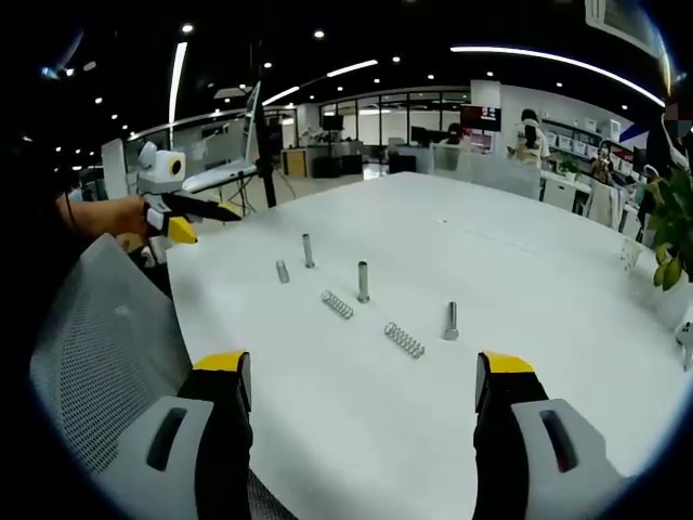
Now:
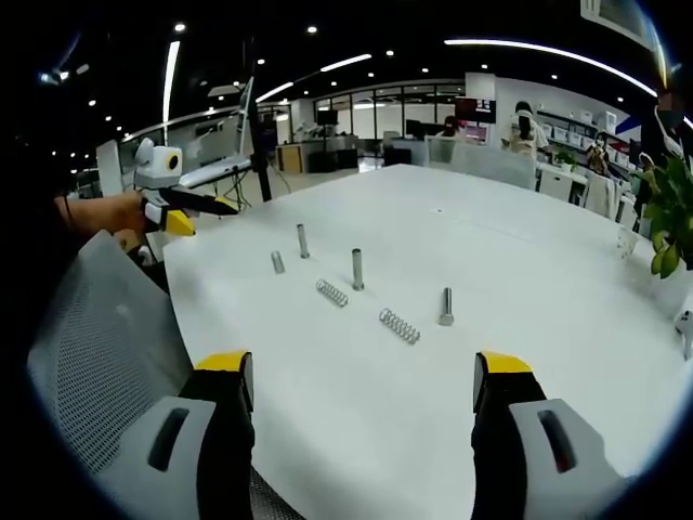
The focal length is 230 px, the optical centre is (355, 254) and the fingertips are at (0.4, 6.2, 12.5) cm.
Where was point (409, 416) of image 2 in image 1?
[412, 428]
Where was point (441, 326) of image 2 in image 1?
[445, 341]
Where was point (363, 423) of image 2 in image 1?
[366, 434]
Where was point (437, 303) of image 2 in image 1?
[441, 317]
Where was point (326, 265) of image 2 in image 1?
[331, 275]
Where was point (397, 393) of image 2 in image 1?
[401, 406]
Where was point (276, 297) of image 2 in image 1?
[280, 306]
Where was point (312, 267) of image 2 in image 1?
[317, 277]
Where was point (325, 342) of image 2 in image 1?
[329, 354]
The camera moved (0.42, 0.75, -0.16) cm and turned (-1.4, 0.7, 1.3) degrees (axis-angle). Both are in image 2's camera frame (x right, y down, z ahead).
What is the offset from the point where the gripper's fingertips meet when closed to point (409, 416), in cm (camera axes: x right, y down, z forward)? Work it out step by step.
Same point in image 1: (412, 428)
Lens distortion: too large to triangulate
Depth ≈ 15.5 cm
Right of the camera ≈ 4.6 cm
Down from the camera ≈ 13.6 cm
Offset = (right, down, depth) − fingertips = (4.6, 13.6, 15.5) − (0.4, 6.2, 12.5) = (4.2, 7.4, 3.0) cm
Between the fingers? no
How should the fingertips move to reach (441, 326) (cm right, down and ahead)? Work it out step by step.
Same point in image 1: (445, 341)
Lens distortion: too large to triangulate
Depth ≈ 24.1 cm
Right of the camera ≈ 9.8 cm
Down from the camera ≈ 8.2 cm
Offset = (right, down, depth) − fingertips = (9.8, 8.2, 24.1) − (0.4, 6.2, 12.5) = (9.4, 2.0, 11.6) cm
Between the fingers? no
